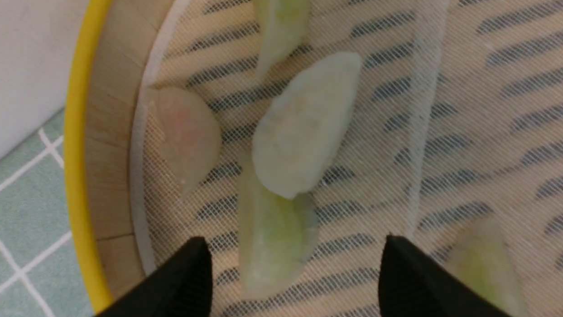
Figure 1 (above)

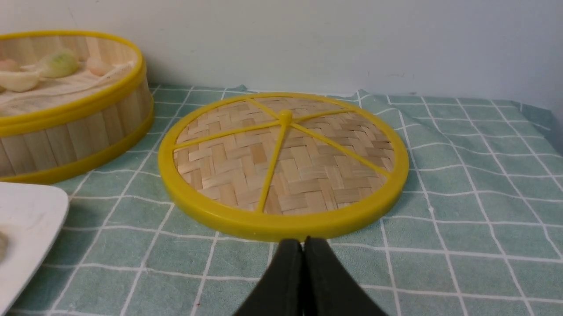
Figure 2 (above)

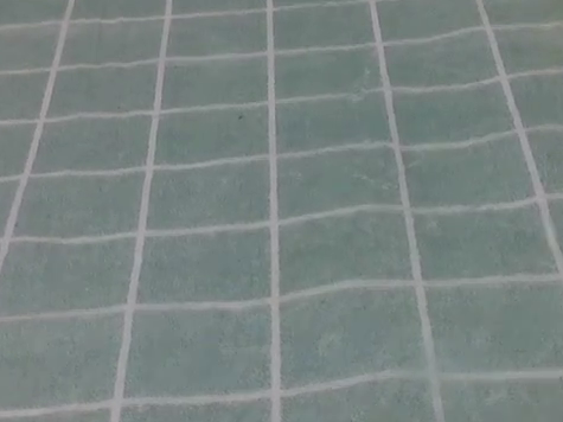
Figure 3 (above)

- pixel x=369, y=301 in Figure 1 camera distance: 15.7 centimetres.
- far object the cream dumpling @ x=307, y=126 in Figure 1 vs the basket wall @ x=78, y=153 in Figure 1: The cream dumpling.
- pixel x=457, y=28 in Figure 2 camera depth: 50.5 centimetres.
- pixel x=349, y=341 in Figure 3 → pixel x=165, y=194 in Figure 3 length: 9.9 centimetres.
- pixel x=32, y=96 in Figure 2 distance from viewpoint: 46.6 centimetres.
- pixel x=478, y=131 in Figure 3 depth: 39.8 centimetres.
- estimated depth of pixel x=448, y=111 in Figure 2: 52.2 centimetres.
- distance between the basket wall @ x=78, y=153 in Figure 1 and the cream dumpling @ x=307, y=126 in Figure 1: 7.7 centimetres.
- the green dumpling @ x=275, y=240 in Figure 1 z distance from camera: 15.6 centimetres.
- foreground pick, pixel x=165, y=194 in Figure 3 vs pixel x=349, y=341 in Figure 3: Pixel x=349, y=341 in Figure 3.
